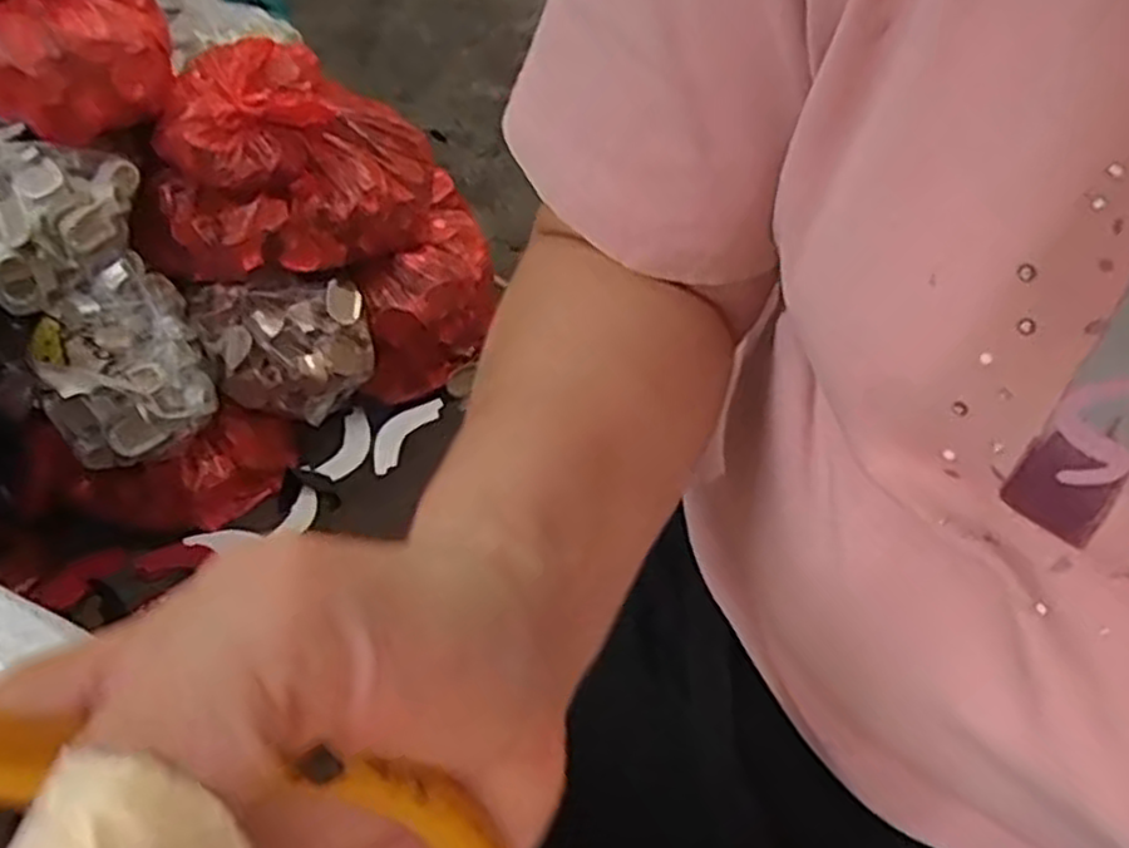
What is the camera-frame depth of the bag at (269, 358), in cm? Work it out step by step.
Opposite edges: (201, 343), (373, 343)
Real span across the line of sight: about 20.6 cm
Span in the image = 373 - 201 = 172 px
Focal length: about 890 px
Depth = focal length * real span / span in the image = 890 * 20.6 / 172 = 106.6 cm
